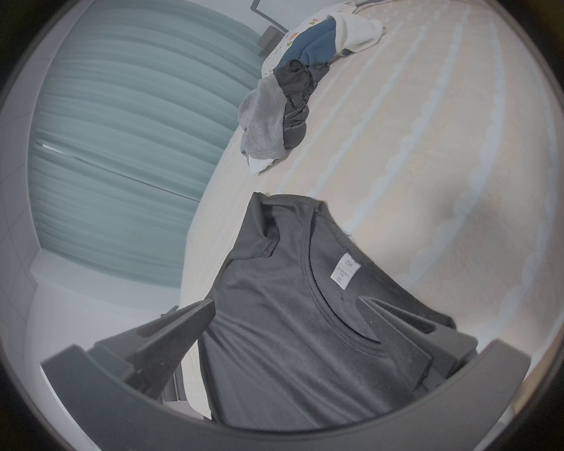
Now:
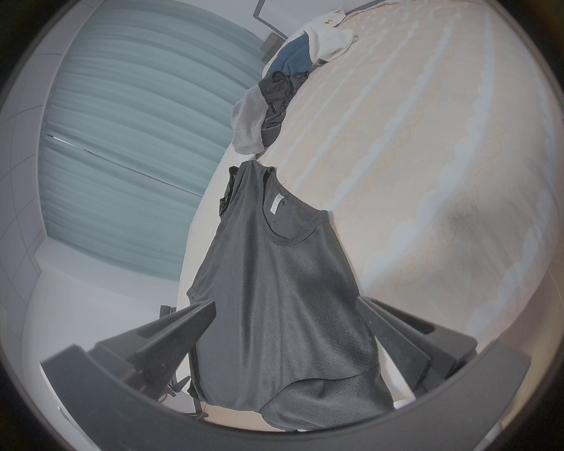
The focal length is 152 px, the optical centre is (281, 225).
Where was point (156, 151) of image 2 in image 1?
[150, 155]
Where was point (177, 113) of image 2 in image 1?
[171, 113]
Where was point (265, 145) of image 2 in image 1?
[287, 148]
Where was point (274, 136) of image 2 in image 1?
[299, 137]
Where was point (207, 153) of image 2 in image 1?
[205, 155]
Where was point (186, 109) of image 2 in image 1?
[180, 109]
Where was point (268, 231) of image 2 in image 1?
[319, 277]
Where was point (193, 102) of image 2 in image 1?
[188, 101]
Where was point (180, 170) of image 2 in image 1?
[177, 174]
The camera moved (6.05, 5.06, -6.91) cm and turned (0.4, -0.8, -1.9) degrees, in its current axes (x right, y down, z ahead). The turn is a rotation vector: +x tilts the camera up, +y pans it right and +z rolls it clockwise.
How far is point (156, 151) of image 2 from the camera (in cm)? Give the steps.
Same point in image 1: (150, 155)
Lens distortion: too large to triangulate
Depth by eye: about 112.8 cm
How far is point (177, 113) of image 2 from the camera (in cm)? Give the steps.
Same point in image 1: (171, 113)
Lens distortion: too large to triangulate
Depth by eye: about 101.1 cm
